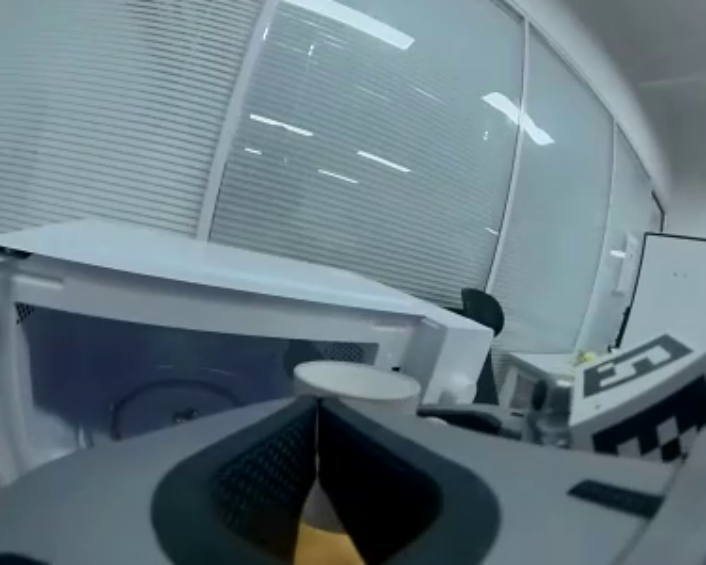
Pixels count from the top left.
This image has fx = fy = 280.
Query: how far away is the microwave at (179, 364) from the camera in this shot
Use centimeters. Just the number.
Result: 36.9
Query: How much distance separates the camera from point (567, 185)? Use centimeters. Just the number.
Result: 129.7
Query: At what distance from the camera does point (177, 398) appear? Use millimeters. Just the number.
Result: 323
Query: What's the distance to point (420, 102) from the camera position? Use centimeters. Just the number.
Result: 86.3
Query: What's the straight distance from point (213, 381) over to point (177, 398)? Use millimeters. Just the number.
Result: 68
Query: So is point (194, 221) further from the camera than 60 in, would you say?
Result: No.
